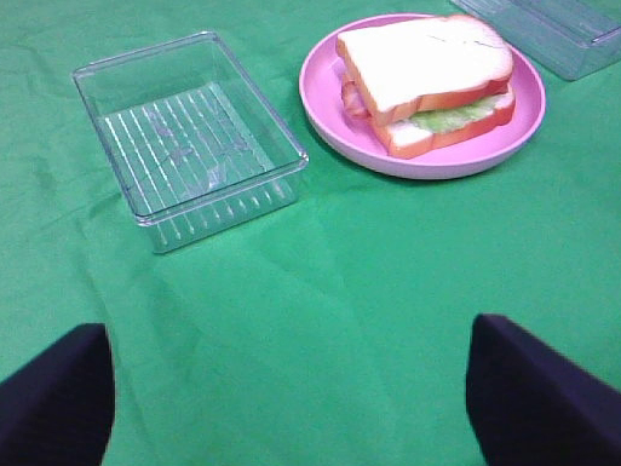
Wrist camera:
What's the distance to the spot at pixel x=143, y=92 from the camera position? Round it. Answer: 54 cm
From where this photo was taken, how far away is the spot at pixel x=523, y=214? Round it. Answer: 47 cm
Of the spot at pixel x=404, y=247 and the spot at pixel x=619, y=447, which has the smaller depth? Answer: the spot at pixel x=619, y=447
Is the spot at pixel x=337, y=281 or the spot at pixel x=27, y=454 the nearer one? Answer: the spot at pixel x=27, y=454
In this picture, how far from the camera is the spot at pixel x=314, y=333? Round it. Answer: 40 cm
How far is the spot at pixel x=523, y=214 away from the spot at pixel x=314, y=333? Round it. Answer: 19 cm
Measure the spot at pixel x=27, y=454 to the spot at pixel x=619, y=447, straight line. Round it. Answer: 8 cm
